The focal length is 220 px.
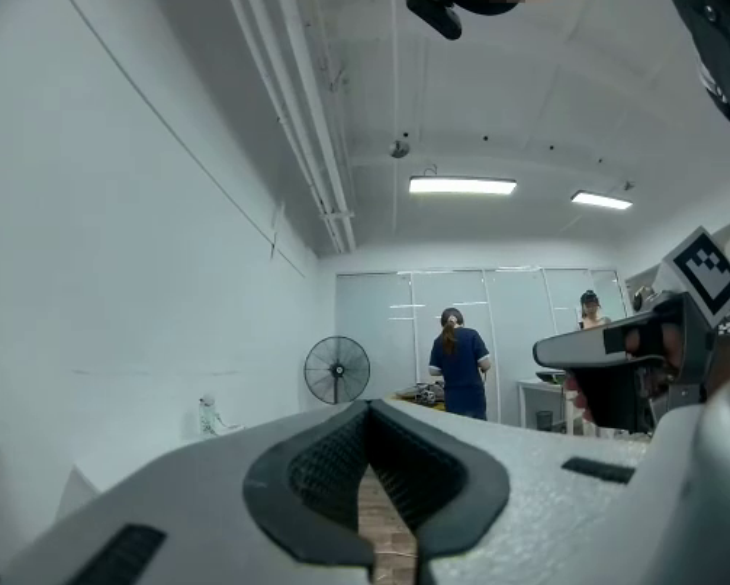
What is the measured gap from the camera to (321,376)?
2.50 metres

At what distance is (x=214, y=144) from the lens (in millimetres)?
1074

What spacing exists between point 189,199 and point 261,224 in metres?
0.78

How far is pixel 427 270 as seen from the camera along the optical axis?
3.22 m

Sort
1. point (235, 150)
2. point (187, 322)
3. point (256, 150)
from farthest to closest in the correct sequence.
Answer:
1. point (256, 150)
2. point (235, 150)
3. point (187, 322)

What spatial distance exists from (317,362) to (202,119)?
2.51 meters

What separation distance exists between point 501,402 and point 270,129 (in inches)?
167.54

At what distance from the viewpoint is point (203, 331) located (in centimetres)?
104.0

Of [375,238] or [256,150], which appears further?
[375,238]

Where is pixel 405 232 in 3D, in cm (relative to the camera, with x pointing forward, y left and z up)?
(344.0, -65.4, 96.0)

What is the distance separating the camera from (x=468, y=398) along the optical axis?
162.1cm

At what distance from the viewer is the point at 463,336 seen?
1.75 meters

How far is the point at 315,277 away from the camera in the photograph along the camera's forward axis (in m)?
3.24

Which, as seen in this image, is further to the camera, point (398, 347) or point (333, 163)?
point (398, 347)

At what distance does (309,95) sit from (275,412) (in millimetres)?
2483

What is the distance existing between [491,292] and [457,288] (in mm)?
528

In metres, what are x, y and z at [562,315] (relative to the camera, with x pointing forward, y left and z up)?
(2.804, -3.140, -0.363)

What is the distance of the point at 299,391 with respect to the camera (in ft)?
7.66

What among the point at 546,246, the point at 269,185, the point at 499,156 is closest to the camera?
the point at 269,185

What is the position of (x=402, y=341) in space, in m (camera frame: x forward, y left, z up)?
(2.942, -0.517, -0.677)

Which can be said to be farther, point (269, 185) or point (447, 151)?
point (447, 151)

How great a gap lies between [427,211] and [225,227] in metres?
3.15

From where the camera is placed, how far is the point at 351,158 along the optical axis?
2.60 meters
